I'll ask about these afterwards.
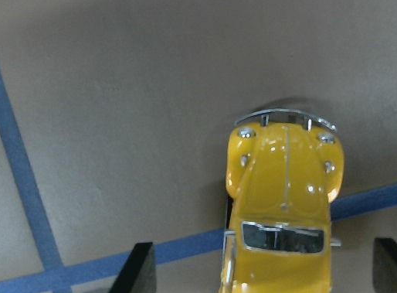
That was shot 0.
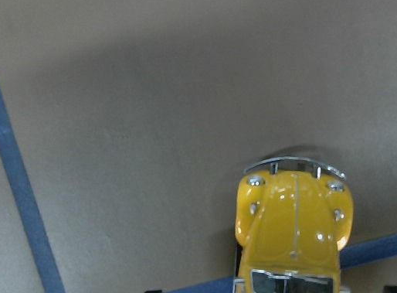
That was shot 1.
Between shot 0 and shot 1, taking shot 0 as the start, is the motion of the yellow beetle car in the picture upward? No.
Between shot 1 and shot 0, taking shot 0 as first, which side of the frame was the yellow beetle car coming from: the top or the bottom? The top.
